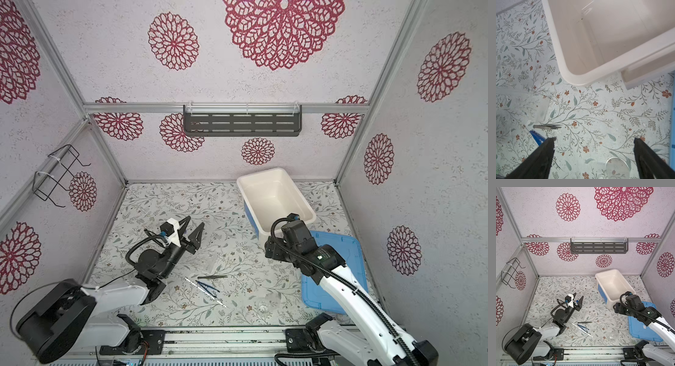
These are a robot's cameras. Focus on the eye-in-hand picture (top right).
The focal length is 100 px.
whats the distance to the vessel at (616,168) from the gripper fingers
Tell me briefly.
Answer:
roughly 0.220 m
